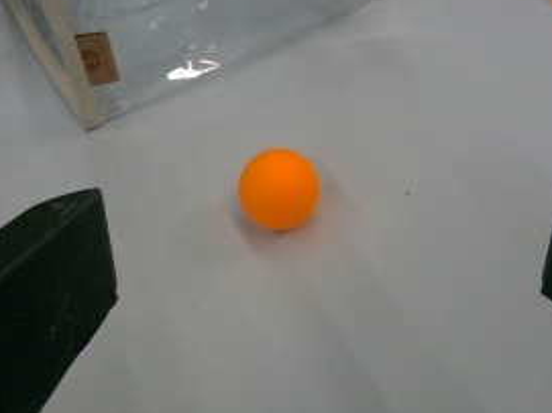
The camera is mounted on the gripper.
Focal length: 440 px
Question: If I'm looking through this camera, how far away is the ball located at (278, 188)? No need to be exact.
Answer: 21 centimeters

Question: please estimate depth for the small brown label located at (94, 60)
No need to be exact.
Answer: 26 centimeters

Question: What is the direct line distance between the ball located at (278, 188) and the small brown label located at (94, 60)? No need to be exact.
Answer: 14 centimeters

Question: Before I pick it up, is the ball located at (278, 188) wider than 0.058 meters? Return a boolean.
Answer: false

